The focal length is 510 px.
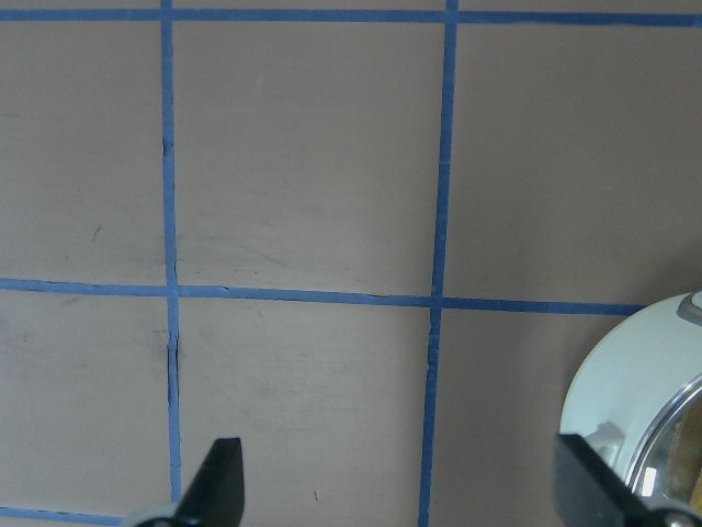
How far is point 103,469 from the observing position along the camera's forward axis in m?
0.50

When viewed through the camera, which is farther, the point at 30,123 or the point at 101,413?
the point at 101,413

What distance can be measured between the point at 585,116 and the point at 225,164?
307 millimetres

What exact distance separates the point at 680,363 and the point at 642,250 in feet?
0.43

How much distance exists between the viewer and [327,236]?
448 millimetres

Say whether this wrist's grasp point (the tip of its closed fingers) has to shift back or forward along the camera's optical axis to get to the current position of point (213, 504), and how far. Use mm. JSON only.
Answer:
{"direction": "back", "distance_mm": 44}

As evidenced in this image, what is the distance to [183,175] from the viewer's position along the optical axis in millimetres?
449

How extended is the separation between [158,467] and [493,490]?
320 mm

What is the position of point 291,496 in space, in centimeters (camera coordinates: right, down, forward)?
(-6.2, 22.5, 48.7)

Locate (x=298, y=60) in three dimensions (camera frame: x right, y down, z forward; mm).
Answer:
(-48, -170, 428)

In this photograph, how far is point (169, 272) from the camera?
1.519ft

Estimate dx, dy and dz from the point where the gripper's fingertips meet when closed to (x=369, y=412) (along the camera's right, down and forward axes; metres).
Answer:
(0.000, 0.080, 0.309)

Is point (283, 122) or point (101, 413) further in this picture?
point (101, 413)

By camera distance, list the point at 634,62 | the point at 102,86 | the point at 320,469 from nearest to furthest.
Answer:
the point at 634,62, the point at 102,86, the point at 320,469

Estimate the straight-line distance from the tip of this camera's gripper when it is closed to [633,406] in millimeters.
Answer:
252

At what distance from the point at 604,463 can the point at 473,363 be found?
1.100ft

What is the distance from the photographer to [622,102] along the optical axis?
1.364 ft

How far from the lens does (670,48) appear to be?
0.41 m

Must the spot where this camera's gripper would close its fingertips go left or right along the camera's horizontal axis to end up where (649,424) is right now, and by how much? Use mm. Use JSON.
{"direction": "right", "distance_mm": 174}

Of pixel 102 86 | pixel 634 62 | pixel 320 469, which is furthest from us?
pixel 320 469

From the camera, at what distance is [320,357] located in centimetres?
46.5

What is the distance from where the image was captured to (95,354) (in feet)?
1.57

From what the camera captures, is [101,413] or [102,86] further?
[101,413]

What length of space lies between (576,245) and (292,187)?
0.821ft

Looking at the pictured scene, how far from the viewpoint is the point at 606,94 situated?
16.37 inches

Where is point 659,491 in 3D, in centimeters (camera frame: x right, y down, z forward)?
(24.2, 18.2, 40.2)

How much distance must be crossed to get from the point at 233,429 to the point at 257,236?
0.610 ft
